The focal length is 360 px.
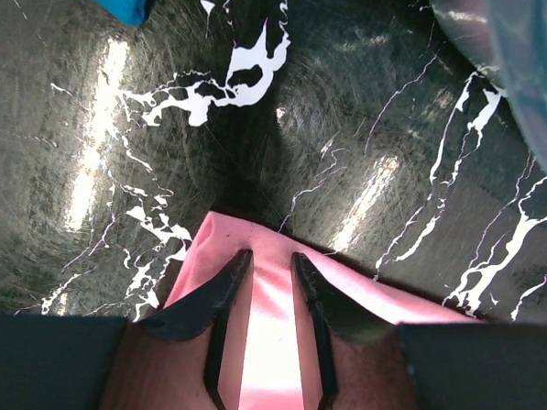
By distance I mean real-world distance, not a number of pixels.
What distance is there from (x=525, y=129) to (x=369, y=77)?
2.77 inches

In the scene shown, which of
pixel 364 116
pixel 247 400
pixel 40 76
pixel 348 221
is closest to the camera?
pixel 40 76

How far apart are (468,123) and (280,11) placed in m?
0.084

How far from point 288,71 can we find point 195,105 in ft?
0.108

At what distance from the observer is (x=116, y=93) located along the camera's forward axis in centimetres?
11.4

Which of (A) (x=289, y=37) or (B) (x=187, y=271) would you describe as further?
(B) (x=187, y=271)

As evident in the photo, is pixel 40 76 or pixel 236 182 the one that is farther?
pixel 236 182

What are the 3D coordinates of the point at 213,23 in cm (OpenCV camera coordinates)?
(-1.8, -5.5, 11.0)

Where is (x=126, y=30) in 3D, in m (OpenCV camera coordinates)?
(-0.044, -0.052, 0.107)

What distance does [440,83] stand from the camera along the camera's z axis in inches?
5.12

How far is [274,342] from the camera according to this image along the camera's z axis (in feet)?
0.567

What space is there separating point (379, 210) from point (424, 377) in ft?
0.414

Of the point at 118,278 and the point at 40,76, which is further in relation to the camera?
the point at 118,278

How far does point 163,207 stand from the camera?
13.5cm

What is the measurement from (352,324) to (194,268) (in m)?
0.086

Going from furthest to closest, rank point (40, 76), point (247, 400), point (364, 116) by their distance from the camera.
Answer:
point (247, 400) → point (364, 116) → point (40, 76)

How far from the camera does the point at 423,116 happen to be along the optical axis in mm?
135

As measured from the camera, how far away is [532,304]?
0.200 m

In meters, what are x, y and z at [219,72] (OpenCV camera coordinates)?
(-0.017, -0.043, 0.116)

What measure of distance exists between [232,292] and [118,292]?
76 millimetres

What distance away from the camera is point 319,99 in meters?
0.126

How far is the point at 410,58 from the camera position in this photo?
0.124 m

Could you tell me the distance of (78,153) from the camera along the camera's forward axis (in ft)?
0.397
